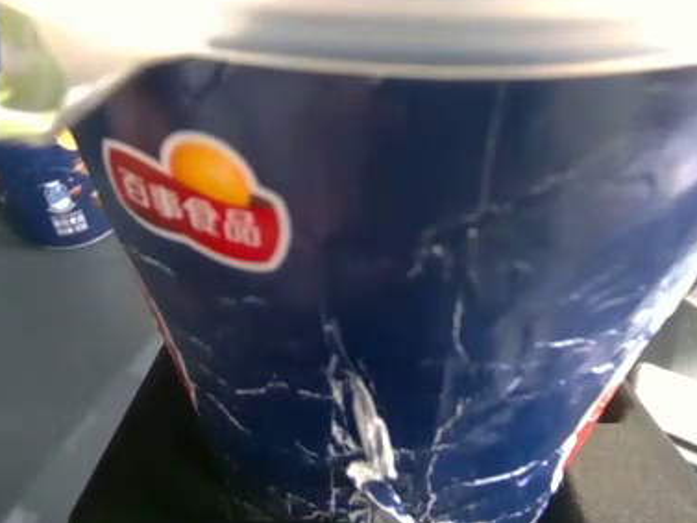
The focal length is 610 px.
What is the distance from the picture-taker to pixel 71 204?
30.7 centimetres

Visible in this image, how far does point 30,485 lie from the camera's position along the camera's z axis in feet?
0.83

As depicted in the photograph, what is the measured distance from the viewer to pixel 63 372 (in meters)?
0.29

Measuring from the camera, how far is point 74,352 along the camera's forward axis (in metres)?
0.29

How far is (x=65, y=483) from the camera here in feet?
0.83

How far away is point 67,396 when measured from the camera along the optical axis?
279mm

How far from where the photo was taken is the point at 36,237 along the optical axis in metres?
0.32

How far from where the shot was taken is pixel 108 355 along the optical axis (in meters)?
0.29
